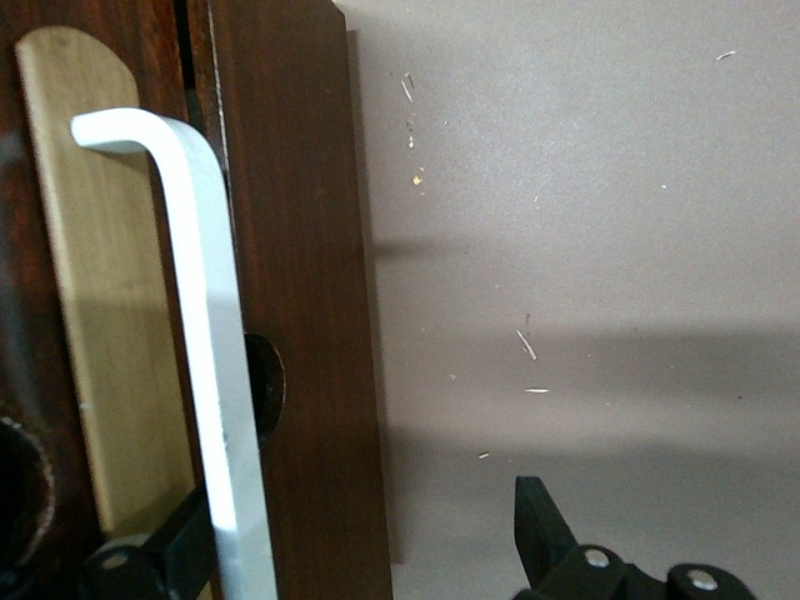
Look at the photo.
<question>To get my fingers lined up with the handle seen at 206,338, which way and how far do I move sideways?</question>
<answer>Measured left/right from the fingertips, the handle seen at 206,338 sits 1.4 inches to the left.</answer>
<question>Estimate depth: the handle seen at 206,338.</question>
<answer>In camera coordinates, the handle seen at 206,338 has a depth of 4.4 inches.</answer>
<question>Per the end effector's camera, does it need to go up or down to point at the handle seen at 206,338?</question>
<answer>As shown by the wrist cam, the gripper reaches the handle seen at 206,338 in aim by moving up.</answer>
